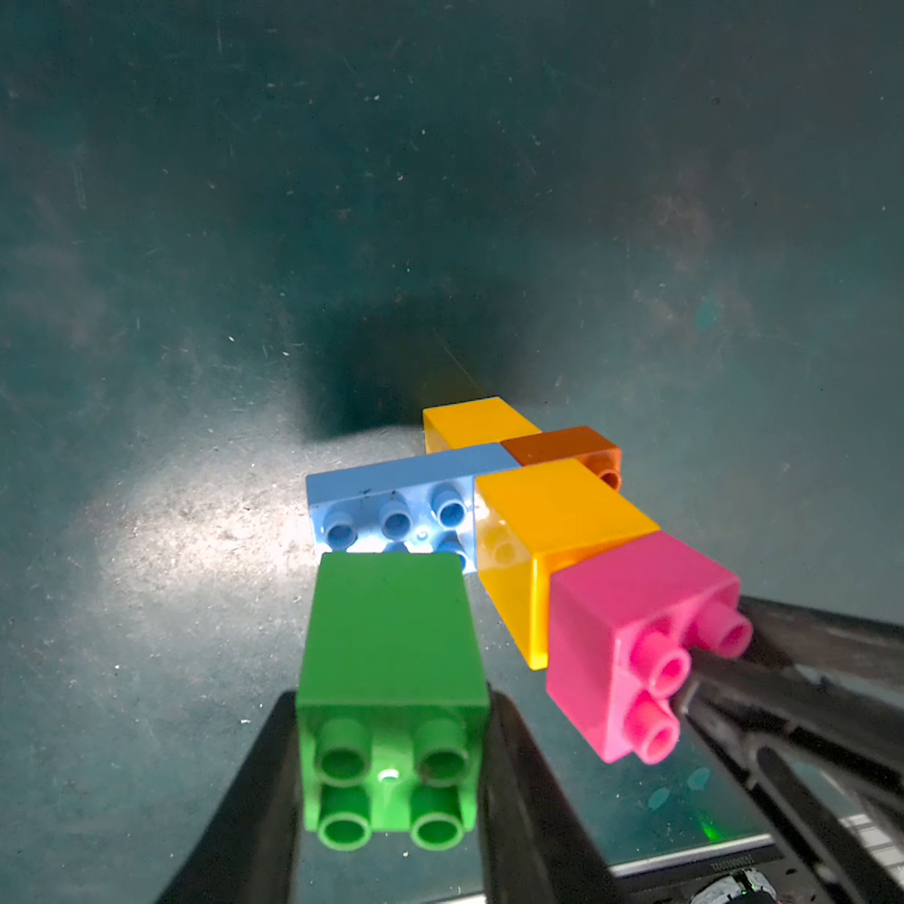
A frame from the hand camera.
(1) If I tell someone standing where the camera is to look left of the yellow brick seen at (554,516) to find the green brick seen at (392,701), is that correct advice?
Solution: yes
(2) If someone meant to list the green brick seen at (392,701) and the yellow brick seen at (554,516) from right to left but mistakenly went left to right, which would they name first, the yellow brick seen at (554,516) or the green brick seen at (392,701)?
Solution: the green brick
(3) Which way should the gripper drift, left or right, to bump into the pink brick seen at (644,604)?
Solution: right
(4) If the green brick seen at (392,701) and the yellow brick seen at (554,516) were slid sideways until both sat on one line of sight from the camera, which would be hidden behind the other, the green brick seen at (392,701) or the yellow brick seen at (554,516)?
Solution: the yellow brick
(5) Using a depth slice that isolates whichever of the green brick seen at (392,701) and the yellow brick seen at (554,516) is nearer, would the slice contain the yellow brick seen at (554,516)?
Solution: no
